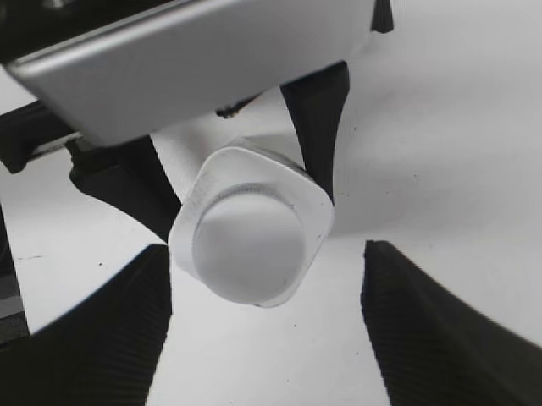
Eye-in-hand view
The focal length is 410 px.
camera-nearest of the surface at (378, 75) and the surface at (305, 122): the surface at (305, 122)
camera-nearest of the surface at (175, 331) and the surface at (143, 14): the surface at (143, 14)
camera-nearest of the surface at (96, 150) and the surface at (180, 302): the surface at (96, 150)
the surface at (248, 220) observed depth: 140 mm
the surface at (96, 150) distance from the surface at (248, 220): 71 mm
